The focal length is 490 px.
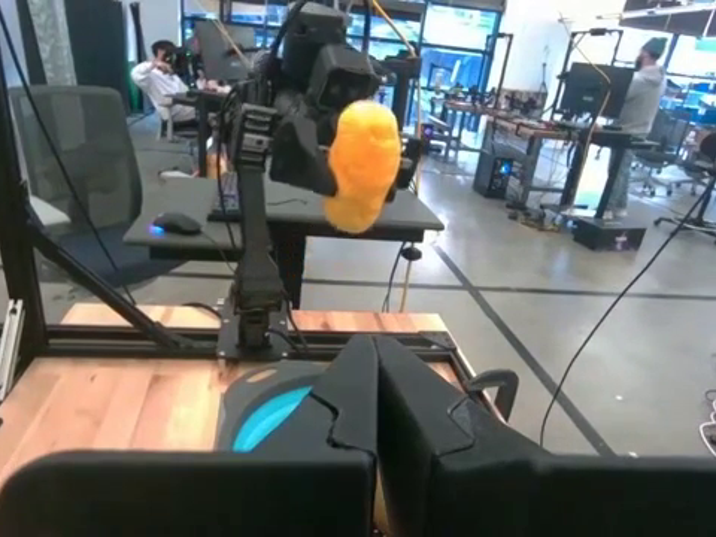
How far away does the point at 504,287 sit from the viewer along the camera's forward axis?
342.0cm

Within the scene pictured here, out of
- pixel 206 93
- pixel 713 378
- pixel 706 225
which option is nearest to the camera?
pixel 713 378

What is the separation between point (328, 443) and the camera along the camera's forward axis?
0.060 meters

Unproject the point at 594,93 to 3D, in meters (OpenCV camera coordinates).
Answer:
(2.064, -1.534, 4.327)

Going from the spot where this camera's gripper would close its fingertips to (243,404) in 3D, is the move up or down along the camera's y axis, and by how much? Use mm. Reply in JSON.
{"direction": "down", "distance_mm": 94}

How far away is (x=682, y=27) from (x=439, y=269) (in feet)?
13.308

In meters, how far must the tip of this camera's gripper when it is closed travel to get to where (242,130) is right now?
0.346

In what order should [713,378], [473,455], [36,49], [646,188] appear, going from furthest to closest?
[646,188] → [36,49] → [713,378] → [473,455]

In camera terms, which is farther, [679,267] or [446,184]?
[446,184]

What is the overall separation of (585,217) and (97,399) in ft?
15.513

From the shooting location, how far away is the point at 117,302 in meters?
0.751

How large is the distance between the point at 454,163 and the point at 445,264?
3.014 metres

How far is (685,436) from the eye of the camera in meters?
2.183

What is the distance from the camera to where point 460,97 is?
18.074ft

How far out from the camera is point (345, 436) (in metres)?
0.062

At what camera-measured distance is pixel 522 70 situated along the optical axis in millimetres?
5351

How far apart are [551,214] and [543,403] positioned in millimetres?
2967

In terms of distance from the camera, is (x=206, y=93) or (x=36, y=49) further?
(x=36, y=49)

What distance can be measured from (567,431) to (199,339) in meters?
1.828

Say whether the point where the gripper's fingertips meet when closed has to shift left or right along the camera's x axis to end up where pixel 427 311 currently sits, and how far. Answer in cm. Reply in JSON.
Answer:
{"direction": "right", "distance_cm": 41.1}

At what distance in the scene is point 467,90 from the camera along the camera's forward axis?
5484mm

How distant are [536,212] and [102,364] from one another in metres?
4.802

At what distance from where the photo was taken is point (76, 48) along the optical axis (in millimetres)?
4766

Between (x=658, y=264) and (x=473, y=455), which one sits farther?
(x=658, y=264)

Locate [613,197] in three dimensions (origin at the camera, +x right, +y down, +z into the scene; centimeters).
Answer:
(242.5, -67.2, 470.6)

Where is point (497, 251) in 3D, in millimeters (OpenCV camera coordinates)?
(1146, -140, 4059)

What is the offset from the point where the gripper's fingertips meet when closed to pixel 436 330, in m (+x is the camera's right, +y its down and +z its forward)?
(0.154, 0.108, 0.889)
